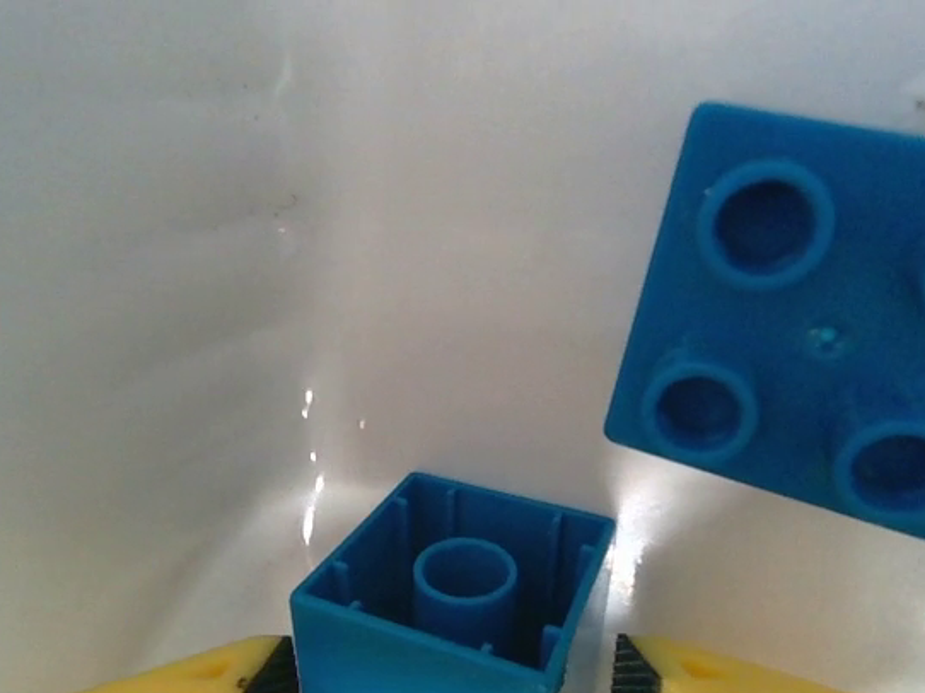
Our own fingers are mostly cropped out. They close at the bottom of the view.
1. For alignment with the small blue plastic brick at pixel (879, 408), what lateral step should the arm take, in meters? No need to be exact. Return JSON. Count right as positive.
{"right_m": 0.04}
